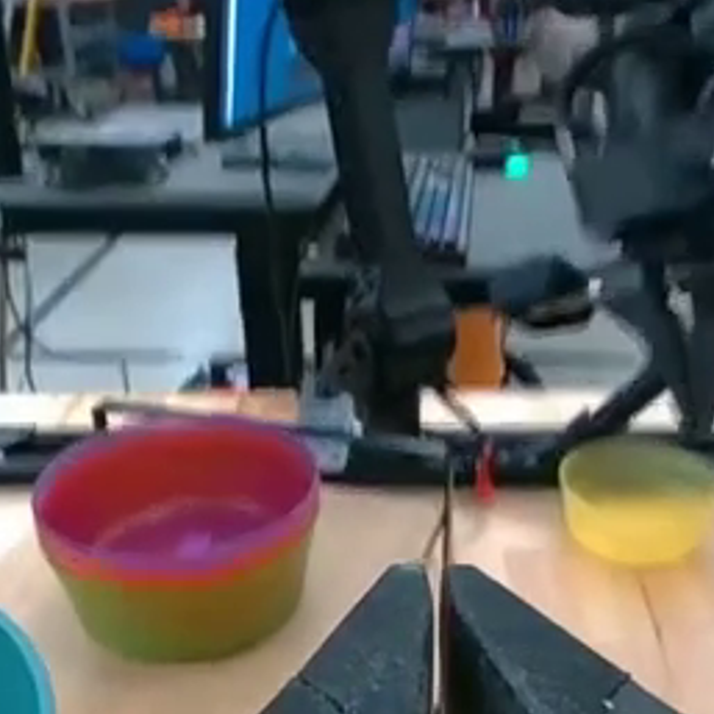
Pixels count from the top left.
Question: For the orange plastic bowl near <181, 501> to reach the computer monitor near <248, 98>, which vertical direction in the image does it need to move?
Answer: Up.

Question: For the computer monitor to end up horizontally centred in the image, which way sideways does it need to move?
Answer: Right.

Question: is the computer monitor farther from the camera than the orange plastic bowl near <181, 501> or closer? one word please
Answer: Farther.

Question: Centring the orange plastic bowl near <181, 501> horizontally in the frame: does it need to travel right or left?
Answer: Right.

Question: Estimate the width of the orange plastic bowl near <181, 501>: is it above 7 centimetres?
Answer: Yes.

